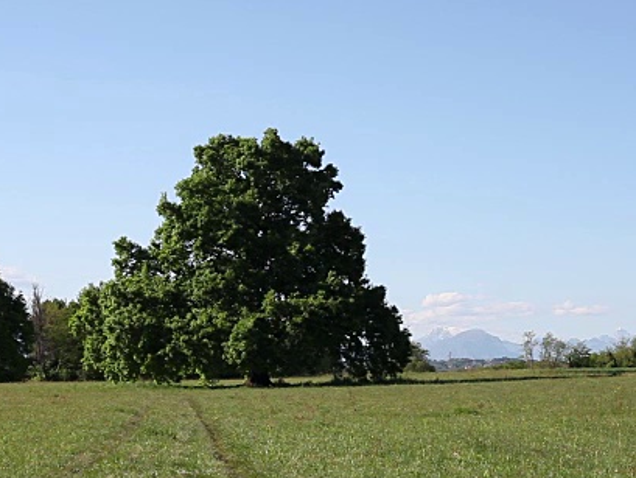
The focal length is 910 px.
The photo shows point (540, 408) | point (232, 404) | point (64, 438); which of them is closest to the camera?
point (64, 438)

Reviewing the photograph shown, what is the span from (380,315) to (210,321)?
1343 cm

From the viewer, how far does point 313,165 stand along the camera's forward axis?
2996 inches

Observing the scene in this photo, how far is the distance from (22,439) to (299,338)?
131ft

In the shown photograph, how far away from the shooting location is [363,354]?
238 feet

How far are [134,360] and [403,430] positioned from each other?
155ft

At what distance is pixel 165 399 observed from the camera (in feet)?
184

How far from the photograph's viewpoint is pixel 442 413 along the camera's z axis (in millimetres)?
38233

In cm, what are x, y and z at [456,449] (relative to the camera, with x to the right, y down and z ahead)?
(370, 563, 2467)

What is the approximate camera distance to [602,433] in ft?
92.7

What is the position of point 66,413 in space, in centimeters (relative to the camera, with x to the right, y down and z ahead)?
(-1156, 800, 4139)

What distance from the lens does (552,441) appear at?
26.1 m

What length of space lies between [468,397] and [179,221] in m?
32.7

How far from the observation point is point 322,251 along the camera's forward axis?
73.9 metres

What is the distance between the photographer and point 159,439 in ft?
96.0

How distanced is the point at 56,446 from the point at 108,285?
49.2 meters

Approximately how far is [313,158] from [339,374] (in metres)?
18.0

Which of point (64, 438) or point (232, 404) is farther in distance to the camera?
point (232, 404)

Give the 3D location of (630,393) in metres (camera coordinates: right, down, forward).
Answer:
(17.12, 8.44, 50.82)

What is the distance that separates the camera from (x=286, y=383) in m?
76.2

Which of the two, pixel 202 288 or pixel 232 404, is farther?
pixel 202 288

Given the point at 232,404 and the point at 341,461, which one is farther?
the point at 232,404

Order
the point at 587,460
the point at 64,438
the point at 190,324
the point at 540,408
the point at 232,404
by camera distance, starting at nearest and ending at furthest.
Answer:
the point at 587,460 < the point at 64,438 < the point at 540,408 < the point at 232,404 < the point at 190,324
